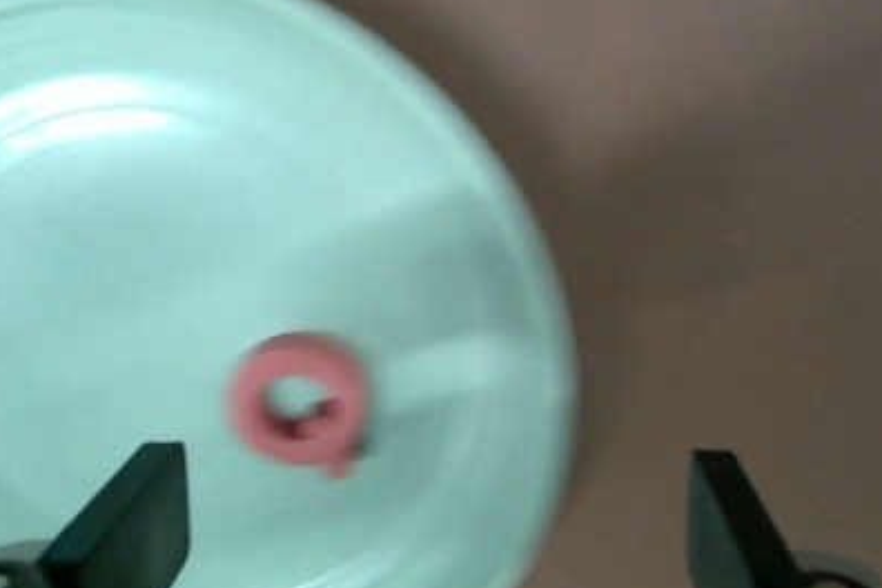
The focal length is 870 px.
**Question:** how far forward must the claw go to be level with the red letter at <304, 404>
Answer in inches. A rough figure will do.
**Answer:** About 2 in

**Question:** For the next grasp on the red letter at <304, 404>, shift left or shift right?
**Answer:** Left

